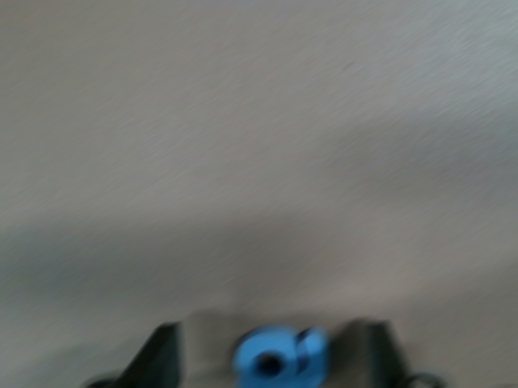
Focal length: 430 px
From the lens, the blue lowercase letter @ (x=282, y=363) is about 16.2 centimetres away.
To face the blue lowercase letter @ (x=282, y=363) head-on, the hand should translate 0.3 centimetres right and 0.9 centimetres down.
